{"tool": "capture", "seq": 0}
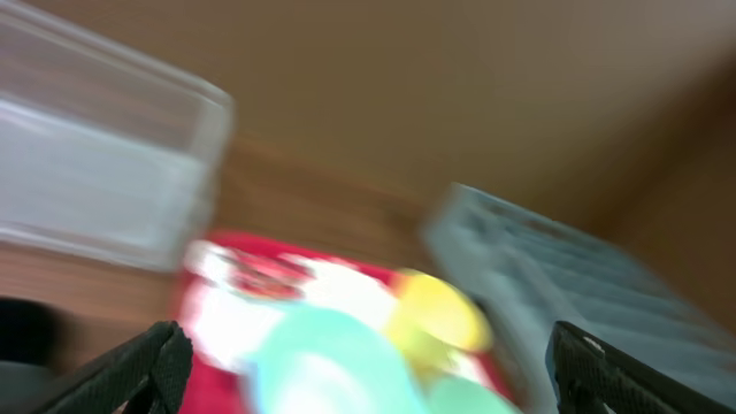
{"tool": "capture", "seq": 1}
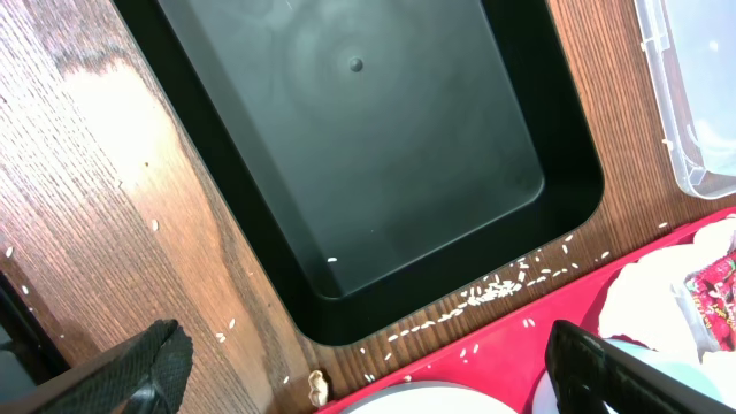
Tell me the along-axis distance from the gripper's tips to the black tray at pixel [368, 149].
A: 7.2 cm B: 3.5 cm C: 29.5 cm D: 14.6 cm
D
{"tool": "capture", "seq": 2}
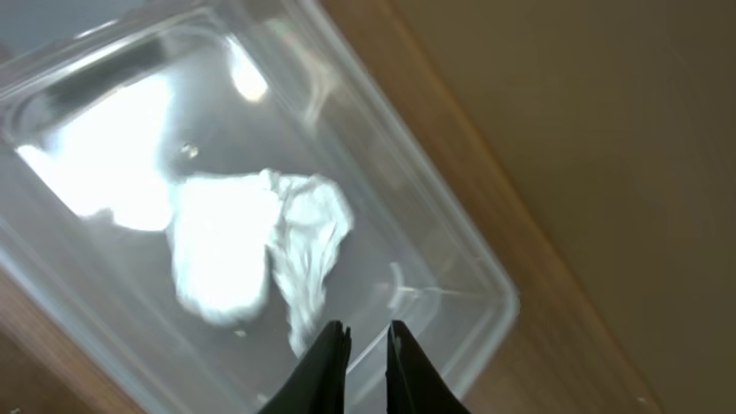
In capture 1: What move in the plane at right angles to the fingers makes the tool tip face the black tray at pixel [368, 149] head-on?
0.1 cm right, 0.5 cm up
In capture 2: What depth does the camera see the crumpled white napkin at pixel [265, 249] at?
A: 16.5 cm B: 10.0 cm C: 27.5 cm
C
